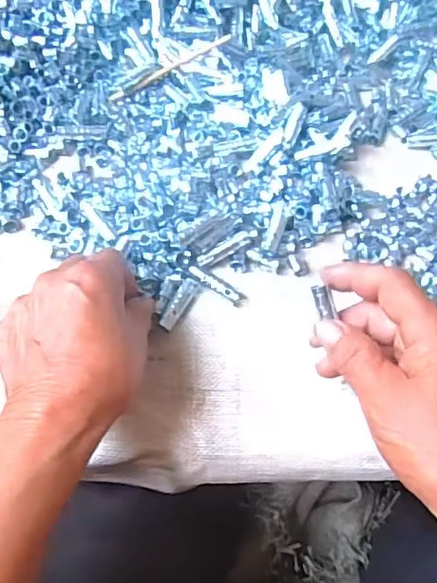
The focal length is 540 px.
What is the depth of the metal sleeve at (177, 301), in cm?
36.0
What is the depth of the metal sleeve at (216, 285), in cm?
36.6
